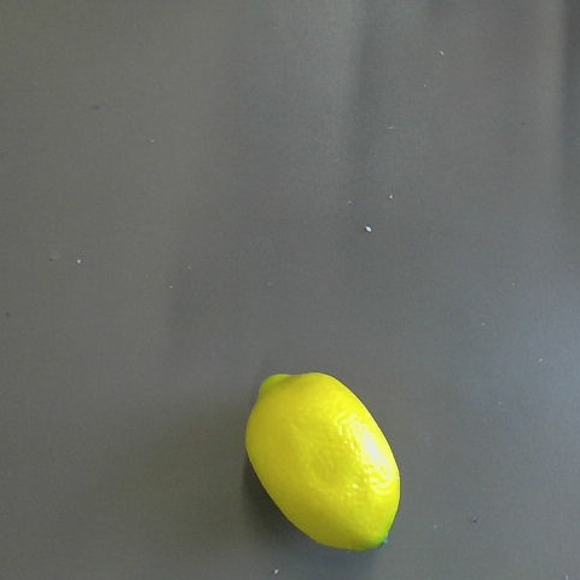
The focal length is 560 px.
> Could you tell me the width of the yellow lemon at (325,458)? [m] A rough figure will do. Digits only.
0.06
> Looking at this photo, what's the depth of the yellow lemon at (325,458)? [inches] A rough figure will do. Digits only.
10
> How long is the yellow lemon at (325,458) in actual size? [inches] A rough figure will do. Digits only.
4
